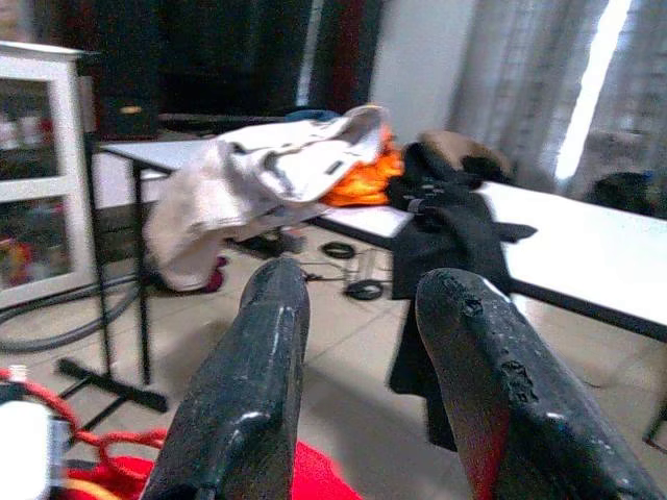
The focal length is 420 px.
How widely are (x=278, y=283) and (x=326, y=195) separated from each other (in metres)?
0.662

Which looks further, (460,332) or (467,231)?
(467,231)

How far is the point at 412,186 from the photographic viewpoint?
2.606ft

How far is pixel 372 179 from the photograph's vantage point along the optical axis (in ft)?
2.679

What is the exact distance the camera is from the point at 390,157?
0.933 m

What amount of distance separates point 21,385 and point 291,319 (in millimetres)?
230

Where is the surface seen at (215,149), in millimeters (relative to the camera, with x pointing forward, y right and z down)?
(794, -222, -185)

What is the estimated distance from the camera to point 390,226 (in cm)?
71.0

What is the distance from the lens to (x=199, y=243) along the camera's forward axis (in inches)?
30.75

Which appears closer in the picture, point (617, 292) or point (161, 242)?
point (617, 292)

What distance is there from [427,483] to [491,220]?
68.8 cm

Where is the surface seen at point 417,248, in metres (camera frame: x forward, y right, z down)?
(0.613, 0.125, 0.002)

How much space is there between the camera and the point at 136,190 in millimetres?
1048

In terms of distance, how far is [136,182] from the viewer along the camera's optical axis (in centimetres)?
104.2

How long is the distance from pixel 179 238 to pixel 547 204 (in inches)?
31.51

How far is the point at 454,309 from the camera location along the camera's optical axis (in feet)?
0.261

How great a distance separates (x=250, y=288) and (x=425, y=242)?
55.2 cm

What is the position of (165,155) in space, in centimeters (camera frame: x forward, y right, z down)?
(99.5, -39.8, -21.8)

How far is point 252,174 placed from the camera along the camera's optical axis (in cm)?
69.8

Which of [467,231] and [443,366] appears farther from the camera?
[467,231]

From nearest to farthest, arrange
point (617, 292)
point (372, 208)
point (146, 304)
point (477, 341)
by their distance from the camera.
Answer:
point (477, 341) → point (617, 292) → point (372, 208) → point (146, 304)

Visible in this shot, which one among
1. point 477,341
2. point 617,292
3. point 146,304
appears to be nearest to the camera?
point 477,341

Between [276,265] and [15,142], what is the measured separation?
5.260 feet
